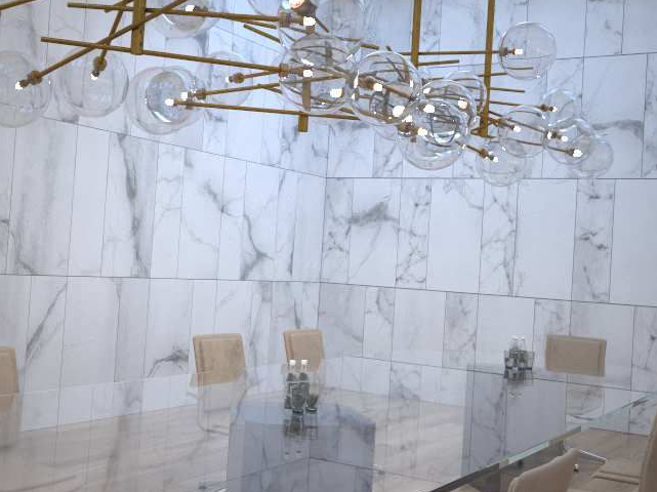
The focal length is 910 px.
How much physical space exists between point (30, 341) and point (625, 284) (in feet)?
18.5

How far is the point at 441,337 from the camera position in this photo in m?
10.0

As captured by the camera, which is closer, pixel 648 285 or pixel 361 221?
pixel 648 285

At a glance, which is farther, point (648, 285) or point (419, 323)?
point (419, 323)

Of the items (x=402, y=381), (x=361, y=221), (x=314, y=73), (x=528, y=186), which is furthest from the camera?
(x=361, y=221)

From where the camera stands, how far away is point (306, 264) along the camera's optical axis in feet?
34.7

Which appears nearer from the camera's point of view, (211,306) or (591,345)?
(591,345)

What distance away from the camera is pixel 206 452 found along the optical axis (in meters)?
3.02

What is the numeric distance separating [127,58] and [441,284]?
13.9ft

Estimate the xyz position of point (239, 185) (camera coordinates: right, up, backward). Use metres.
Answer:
(-0.92, 0.63, -9.39)

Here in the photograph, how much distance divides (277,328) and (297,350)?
3.69 meters

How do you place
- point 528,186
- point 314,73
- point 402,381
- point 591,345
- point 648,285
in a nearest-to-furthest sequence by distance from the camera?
point 314,73 → point 402,381 → point 591,345 → point 648,285 → point 528,186

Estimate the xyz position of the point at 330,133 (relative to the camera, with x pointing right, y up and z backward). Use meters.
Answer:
(0.02, 1.35, -10.88)

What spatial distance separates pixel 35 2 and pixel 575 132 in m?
4.30

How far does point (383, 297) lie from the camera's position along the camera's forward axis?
1041 cm

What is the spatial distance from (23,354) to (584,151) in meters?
4.49

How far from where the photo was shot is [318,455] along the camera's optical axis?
3.08 m

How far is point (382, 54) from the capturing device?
332 centimetres

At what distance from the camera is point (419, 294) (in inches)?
401

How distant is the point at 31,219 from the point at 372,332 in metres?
4.58

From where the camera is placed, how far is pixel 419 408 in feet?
14.0

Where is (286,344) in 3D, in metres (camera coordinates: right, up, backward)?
(-0.29, -0.69, -6.37)

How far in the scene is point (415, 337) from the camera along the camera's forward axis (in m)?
10.2
